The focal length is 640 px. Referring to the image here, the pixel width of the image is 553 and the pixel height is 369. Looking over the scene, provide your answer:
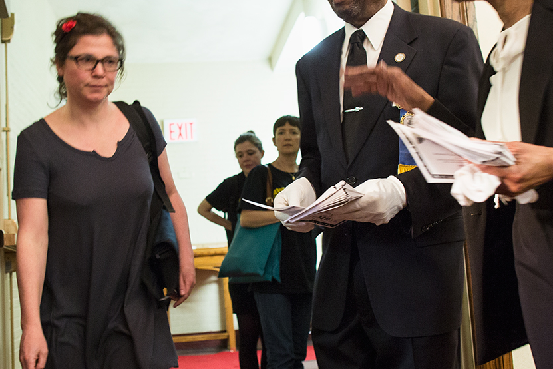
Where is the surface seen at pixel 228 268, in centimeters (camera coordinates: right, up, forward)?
(-23, -40, 306)

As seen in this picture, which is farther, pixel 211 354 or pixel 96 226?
pixel 211 354

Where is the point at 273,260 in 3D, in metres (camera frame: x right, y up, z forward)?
(-0.02, -0.37, 3.12)

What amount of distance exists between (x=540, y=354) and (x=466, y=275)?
1152 millimetres

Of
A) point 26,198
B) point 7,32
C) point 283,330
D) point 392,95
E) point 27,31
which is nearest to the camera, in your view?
point 392,95

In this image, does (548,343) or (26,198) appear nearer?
(548,343)

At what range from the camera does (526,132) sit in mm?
1091

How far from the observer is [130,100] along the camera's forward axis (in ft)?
29.1

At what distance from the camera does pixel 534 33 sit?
43.4 inches

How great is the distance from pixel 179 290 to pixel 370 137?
0.74 meters

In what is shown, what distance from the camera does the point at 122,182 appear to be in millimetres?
1871

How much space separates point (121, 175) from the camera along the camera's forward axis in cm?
188

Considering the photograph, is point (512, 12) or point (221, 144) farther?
point (221, 144)

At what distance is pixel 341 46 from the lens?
181 cm

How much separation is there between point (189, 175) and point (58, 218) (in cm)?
669

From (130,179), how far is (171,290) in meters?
0.35

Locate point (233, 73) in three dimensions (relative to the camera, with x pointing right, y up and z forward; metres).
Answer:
(-0.61, 1.54, 8.92)

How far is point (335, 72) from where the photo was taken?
1.77 meters

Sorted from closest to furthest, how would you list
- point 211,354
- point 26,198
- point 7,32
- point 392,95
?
point 392,95 < point 26,198 < point 7,32 < point 211,354

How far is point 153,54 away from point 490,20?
6719 millimetres

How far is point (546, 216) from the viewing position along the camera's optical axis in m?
1.10

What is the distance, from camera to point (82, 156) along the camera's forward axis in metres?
1.86

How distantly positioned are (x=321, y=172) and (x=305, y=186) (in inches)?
4.0
